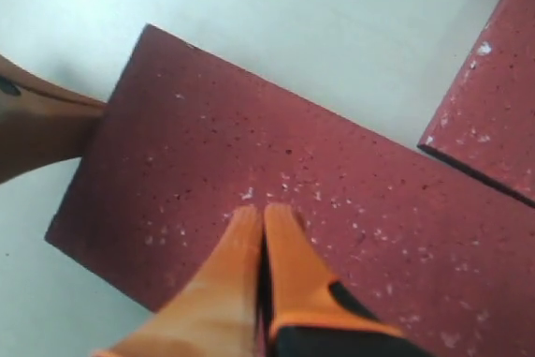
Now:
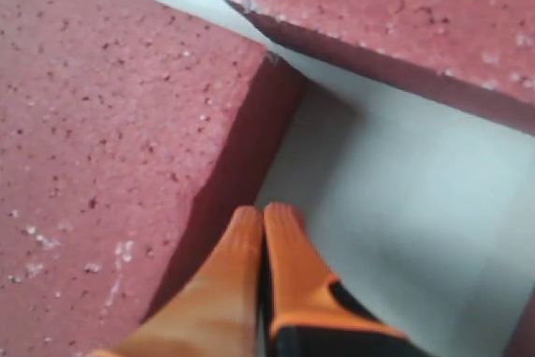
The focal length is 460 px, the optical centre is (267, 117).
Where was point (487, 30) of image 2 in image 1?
out of view
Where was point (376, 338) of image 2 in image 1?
on the gripper
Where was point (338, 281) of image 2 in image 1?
on the gripper
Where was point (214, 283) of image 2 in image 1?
on the gripper
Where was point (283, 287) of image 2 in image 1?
on the gripper
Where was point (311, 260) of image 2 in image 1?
on the gripper
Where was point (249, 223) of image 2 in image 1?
on the gripper
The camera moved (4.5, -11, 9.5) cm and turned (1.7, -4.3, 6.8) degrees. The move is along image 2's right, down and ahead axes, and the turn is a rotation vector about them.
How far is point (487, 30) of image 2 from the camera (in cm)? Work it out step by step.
In image 1: out of view, so can't triangulate
Estimated depth ~ 9.7 cm
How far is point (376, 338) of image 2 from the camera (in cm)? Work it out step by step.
In image 1: it moves with the camera, so can't triangulate
Estimated depth ~ 6.4 cm
